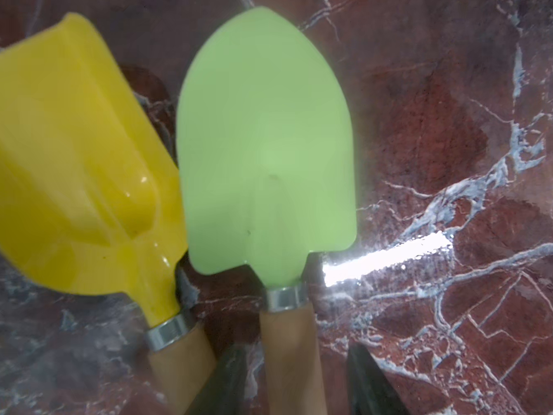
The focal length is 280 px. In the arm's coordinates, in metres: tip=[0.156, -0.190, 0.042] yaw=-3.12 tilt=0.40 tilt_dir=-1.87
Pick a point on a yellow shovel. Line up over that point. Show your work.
Yellow shovel: pixel (29, 133)
Going straight down, the gripper lands at: (290, 334)
Error right in the image ~ -0.088 m
Error up in the image ~ 0.072 m
Image right, in the arm's axes = (cos(yaw), sin(yaw)) = (cos(-3.12), sin(-3.12)) = (-1.000, -0.022)
Image up, in the arm's axes = (-sin(yaw), cos(yaw)) = (0.022, -1.000)
Move = error right * image right + error up * image up = -0.088 * (-1.000, -0.022) + 0.072 * (0.022, -1.000) = (0.090, -0.070) m
Goal = tip + move = (0.156, -0.190) + (0.090, -0.070) = (0.246, -0.260) m
Distance to move = sqrt(0.090**2 + (-0.070)**2) = 0.114 m
Already lined up (within 0.02 m)? 0.114 >= 0.02, so no
